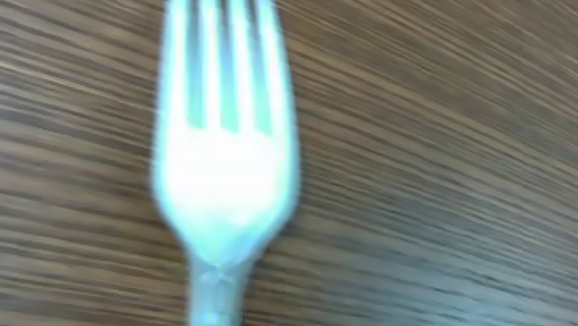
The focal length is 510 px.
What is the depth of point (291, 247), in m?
0.120
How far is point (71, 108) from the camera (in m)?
0.101
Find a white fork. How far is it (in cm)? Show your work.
Position in the image: (228, 149)
Edge pixels: (166, 219), (286, 219)
Size in the image = 286 - 166 = 120 px
Actual size ~ 2.7 cm
Depth = focal length * actual size / size in the image = 510 * 2.7 / 120 = 11.5 cm
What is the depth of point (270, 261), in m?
0.118
